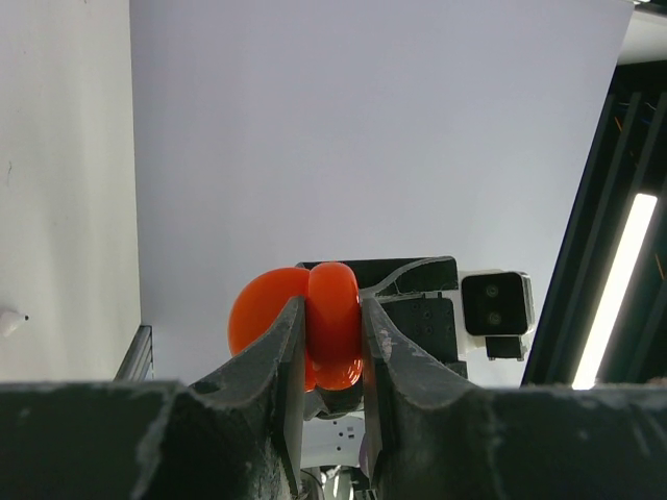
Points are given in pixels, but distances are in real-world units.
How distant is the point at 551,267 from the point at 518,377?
0.998ft

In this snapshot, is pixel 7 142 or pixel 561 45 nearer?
pixel 7 142

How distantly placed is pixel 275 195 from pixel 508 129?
0.488m

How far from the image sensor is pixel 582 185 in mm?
2066

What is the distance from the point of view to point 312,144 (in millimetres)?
747

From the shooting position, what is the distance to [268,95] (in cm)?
70.4

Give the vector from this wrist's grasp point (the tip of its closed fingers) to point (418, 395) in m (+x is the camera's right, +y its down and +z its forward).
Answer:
(0.015, 0.004, -0.084)

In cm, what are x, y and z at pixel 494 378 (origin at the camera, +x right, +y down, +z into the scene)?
(38.9, 32.7, 102.0)

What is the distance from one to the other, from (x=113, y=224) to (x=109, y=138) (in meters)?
0.110

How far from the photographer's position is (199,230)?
2.469 ft

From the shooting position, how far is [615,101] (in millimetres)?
2000

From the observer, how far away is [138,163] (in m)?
0.691

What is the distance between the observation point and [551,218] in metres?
0.915

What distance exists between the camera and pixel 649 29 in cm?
132.1

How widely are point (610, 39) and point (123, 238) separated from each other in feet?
3.199

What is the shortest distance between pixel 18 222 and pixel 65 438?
33.9 cm

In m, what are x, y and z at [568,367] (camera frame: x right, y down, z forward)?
(1.204, 0.623, 2.123)

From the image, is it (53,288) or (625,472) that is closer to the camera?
(625,472)

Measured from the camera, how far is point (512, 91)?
2.619 ft

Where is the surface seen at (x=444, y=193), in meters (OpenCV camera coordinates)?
(0.215, -0.115, 0.837)

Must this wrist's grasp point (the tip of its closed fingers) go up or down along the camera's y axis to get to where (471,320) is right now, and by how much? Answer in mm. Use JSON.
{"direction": "down", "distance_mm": 29}

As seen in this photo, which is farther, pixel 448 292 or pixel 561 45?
pixel 561 45

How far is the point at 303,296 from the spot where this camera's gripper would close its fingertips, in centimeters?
1.1

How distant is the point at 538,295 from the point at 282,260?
0.622m

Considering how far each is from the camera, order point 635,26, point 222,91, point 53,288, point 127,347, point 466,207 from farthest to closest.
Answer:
point 635,26
point 466,207
point 222,91
point 127,347
point 53,288

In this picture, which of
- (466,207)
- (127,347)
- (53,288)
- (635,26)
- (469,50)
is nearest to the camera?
(53,288)

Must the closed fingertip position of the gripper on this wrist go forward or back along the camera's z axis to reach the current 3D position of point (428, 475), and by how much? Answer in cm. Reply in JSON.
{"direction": "back", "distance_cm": 10.6}
